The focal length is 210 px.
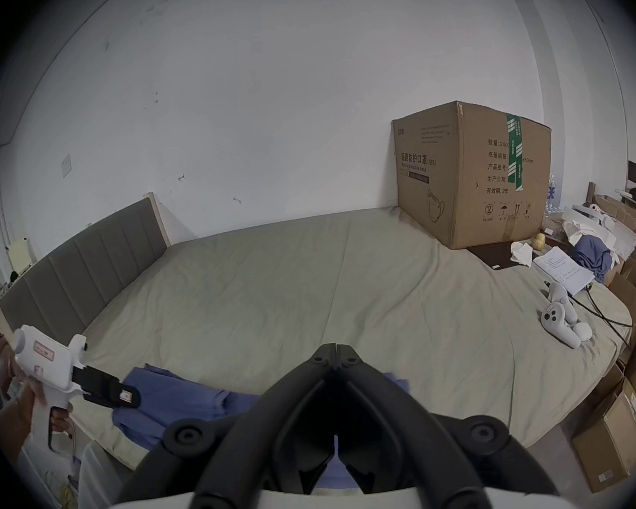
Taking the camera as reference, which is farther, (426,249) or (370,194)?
(370,194)

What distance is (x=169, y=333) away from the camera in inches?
18.46

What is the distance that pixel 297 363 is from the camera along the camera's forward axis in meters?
0.37

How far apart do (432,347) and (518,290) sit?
1.088 ft

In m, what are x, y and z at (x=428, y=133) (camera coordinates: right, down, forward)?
(0.404, -0.456, 0.646)

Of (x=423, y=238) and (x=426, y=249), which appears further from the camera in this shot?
(x=423, y=238)

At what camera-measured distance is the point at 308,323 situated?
456 millimetres

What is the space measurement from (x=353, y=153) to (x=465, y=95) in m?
0.83

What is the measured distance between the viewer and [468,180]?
1.744 ft

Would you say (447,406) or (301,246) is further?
(301,246)

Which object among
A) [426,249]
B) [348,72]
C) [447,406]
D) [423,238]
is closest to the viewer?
[447,406]

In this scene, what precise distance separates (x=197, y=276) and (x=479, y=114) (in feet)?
3.69

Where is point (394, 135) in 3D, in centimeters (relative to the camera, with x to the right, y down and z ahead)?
(40.4, -64.9, 100.0)

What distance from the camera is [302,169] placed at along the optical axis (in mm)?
1097

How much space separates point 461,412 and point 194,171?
1.46 m

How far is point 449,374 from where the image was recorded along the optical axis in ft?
0.92

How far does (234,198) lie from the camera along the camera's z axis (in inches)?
45.47

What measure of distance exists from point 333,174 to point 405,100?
60.0 cm

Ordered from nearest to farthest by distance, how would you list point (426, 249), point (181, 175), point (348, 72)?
point (426, 249) < point (348, 72) < point (181, 175)

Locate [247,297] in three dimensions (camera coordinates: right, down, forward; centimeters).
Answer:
(-20.0, 12.0, 58.0)

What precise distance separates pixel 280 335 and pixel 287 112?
1049 mm

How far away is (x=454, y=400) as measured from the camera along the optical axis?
9.29 inches

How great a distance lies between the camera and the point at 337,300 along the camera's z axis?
51.0 centimetres
